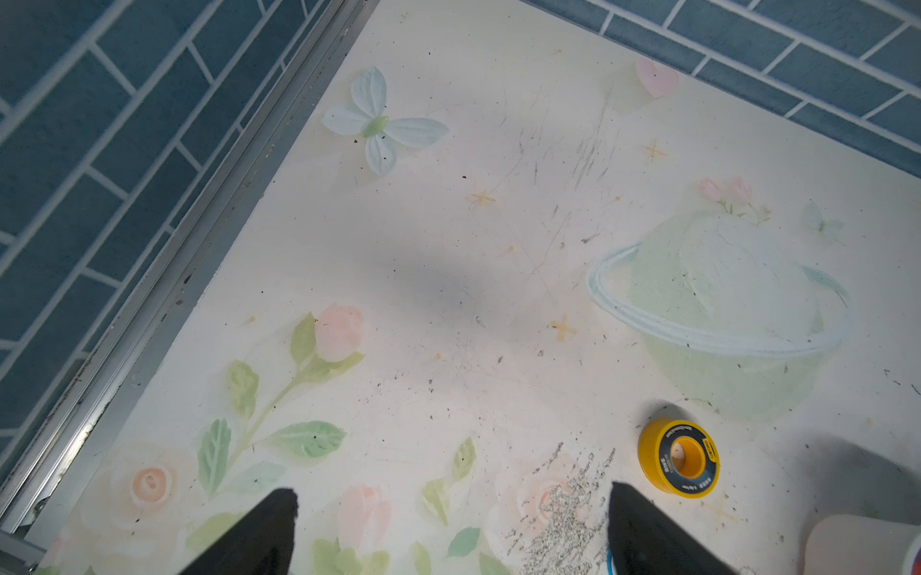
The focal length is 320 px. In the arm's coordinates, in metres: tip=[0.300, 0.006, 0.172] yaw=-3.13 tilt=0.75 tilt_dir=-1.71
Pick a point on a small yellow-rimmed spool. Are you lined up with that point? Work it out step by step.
Small yellow-rimmed spool: at (679, 458)
Where the gripper would land if lowered vertically: (422, 436)
Error right in the image ~ 0.209 m
Error up in the image ~ -0.017 m
Image right, in the arm's axes = (cos(yaw), sin(yaw)) = (cos(-3.13), sin(-3.13)) = (-1.000, -0.012)
Image up, in the arm's axes = (-sin(yaw), cos(yaw)) = (0.012, -1.000)
Move = error right * image right + error up * image up = 0.209 * (-1.000, -0.012) + (-0.017) * (0.012, -1.000) = (-0.209, 0.014) m
Target = tip + move = (0.300, 0.006) + (-0.209, 0.014) = (0.091, 0.020) m
Distance to move = sqrt((-0.209)**2 + 0.014**2) = 0.209 m
Lined up (within 0.02 m)? 0.209 >= 0.02, so no
